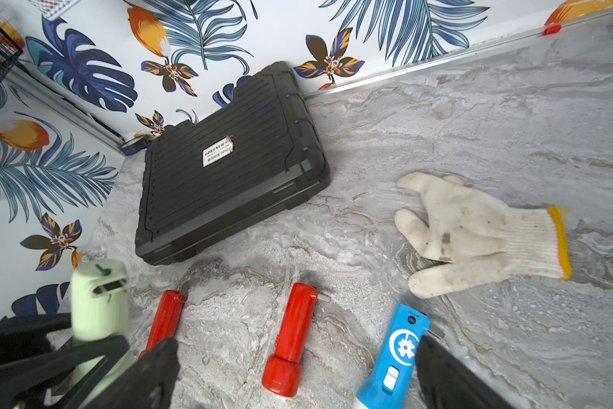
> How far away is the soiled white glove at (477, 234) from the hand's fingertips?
roughly 11.2 in
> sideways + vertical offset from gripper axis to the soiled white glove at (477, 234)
8.2 in to the right and 2.4 in down
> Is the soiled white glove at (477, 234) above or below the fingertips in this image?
above
